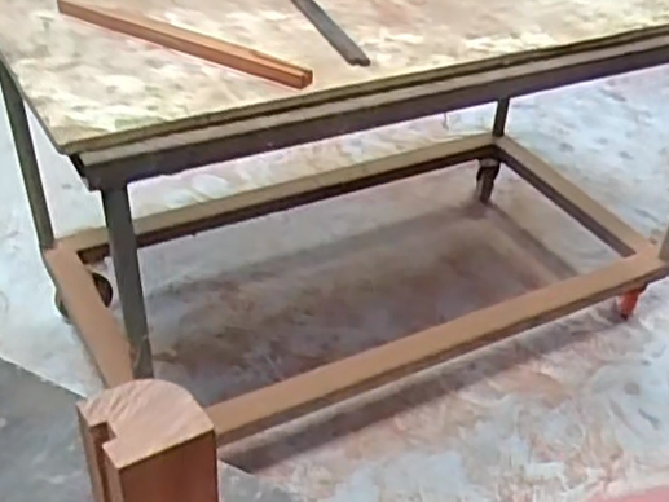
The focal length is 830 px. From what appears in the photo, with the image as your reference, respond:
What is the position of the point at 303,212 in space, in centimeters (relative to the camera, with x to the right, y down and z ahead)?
(-7.1, -8.9, 198.1)

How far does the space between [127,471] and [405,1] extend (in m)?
1.207

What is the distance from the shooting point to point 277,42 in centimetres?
121.2

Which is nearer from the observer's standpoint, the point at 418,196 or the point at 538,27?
the point at 538,27

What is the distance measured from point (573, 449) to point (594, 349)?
27.3cm

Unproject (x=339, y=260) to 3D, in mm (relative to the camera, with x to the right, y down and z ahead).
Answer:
(14, 24, 1956)

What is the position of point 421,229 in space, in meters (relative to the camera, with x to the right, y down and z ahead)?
(0.217, -0.052, 2.067)

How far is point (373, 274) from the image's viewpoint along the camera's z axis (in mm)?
1906

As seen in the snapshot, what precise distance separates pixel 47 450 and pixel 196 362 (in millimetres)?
1076

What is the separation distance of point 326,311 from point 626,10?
0.846 m

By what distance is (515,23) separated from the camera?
1298mm

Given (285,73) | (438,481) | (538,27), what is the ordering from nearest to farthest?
(285,73), (538,27), (438,481)

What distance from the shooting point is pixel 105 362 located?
149.5 centimetres

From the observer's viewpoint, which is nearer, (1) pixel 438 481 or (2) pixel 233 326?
(1) pixel 438 481

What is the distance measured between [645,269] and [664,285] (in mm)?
223

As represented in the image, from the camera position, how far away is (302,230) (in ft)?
6.683

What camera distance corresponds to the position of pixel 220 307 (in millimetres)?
1822

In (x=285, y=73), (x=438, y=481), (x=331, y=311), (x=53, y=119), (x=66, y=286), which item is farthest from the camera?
(x=331, y=311)

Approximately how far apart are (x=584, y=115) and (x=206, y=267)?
1189 mm

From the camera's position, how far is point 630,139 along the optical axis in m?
2.331

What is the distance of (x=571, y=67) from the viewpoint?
49.63 inches

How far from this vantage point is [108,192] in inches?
40.25
